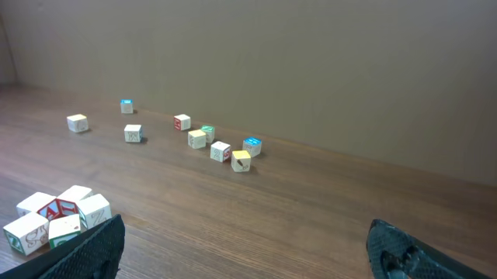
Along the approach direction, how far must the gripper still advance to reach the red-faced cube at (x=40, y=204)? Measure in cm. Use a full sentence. Projected onto the approach axis, the distance from the fingertips to the red-faced cube at (x=40, y=204) comes to 17.5 cm.
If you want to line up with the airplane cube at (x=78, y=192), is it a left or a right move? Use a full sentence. The side of the gripper that the airplane cube at (x=78, y=192) is on is the left.
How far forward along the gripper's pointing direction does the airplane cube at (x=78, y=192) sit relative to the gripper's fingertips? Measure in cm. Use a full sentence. Looking down the gripper's axis, the fingertips are behind the airplane cube at (x=78, y=192) by 20.3 cm.
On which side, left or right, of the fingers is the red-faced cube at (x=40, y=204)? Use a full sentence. With respect to the fingers, the red-faced cube at (x=40, y=204) is located on the left.
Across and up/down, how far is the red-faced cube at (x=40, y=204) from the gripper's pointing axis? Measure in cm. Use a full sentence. Move the gripper 25.7 cm to the left and 13.3 cm down.
